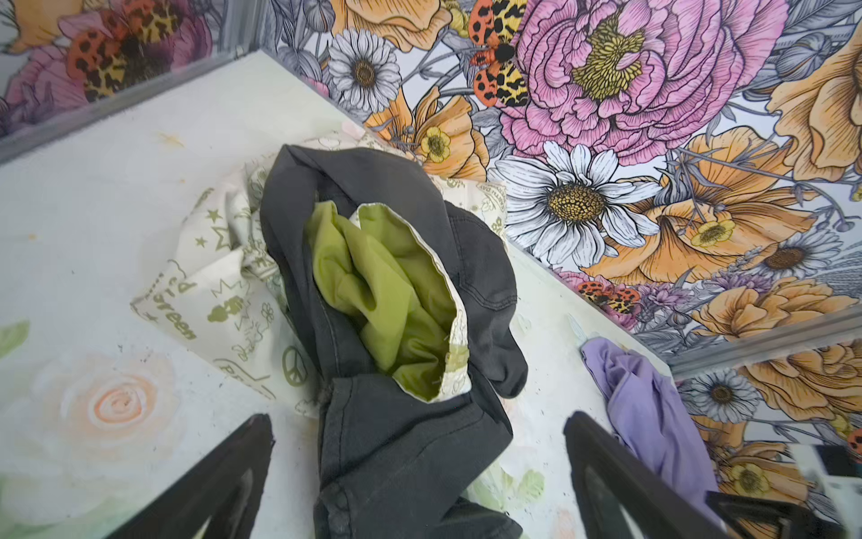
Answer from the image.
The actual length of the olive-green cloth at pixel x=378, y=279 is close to 171 millimeters.
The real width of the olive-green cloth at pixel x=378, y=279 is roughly 84 millimeters.
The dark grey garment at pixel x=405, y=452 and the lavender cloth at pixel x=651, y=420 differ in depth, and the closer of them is the dark grey garment.
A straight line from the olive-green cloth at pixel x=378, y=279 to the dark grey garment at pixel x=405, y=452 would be 134 millimeters long.
